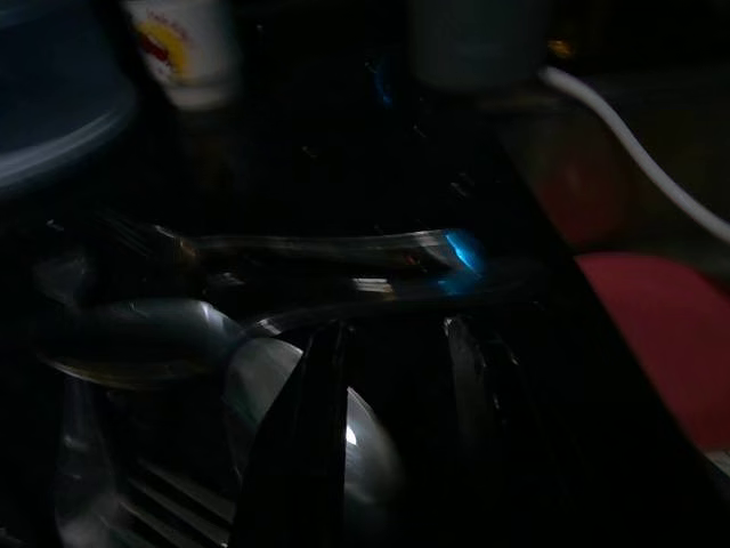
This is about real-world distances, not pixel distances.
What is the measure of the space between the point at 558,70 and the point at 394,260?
0.27 meters

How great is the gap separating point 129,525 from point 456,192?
0.701ft

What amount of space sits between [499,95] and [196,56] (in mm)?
242

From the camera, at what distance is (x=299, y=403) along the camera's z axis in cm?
7.6

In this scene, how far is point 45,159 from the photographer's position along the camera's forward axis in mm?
316

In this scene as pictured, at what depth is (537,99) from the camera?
1.233 ft

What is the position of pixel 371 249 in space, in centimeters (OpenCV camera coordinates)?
(0.1, -1.1, 21.4)

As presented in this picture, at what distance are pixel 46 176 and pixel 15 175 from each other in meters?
0.02

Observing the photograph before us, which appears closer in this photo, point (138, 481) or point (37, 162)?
point (138, 481)

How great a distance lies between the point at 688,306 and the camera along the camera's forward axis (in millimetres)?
419

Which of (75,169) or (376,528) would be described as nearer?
(376,528)

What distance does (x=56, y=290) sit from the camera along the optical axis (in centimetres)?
21.7

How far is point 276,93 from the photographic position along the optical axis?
0.40m

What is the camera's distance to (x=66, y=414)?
0.16m

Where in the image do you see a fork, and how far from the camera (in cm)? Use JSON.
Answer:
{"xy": [284, 246], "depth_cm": 22.0}

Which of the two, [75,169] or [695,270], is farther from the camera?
[695,270]

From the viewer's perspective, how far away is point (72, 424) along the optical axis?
155mm

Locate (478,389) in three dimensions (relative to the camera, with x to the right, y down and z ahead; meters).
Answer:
(0.019, 0.020, 0.080)
